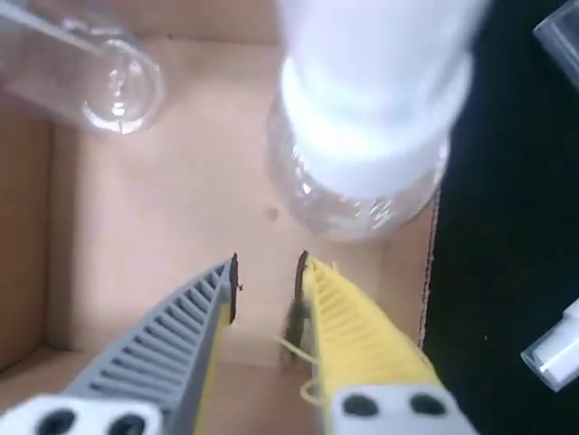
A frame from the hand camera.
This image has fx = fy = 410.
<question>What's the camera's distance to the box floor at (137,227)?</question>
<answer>18.5 cm</answer>
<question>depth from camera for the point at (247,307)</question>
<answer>18.3 cm</answer>
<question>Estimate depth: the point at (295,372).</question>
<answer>18.0 cm</answer>
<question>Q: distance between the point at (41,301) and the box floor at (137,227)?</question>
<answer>5.4 cm</answer>
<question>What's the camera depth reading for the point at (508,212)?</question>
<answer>17.1 cm</answer>
